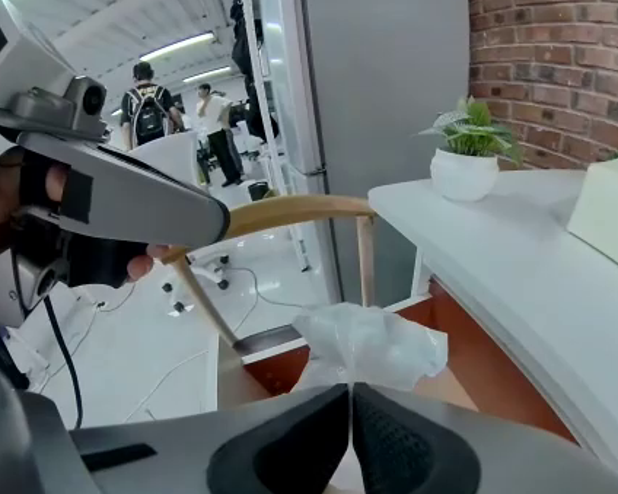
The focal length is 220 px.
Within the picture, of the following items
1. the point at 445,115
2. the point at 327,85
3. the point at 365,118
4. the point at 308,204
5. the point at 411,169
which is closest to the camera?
the point at 445,115

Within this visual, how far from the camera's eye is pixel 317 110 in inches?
20.06

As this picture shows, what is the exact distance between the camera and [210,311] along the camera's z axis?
441mm

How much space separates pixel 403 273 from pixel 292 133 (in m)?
0.663

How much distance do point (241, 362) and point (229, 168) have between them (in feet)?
13.181

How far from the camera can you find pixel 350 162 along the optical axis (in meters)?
0.589

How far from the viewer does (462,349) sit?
219 millimetres

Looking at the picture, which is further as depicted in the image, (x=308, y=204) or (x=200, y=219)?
(x=308, y=204)

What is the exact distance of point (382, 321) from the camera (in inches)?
4.53

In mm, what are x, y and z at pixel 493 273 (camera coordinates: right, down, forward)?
(100, 12, 95)

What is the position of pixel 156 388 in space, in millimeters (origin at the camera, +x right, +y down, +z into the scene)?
(-754, 631, 845)

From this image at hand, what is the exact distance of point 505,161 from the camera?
52.6cm

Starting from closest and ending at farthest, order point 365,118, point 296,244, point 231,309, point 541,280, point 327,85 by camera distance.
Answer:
point 541,280 < point 327,85 < point 365,118 < point 231,309 < point 296,244

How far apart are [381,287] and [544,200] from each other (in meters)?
0.742

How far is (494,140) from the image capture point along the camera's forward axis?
0.124 m

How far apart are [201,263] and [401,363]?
1789 mm

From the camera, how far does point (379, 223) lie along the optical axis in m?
0.711

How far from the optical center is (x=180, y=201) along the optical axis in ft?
0.314

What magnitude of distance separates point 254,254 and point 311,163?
1.192m

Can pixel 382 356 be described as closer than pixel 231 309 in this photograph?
Yes

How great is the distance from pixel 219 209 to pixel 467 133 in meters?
0.170

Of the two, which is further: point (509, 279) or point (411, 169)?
point (411, 169)

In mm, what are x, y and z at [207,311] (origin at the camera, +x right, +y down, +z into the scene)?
(-213, 127, 438)
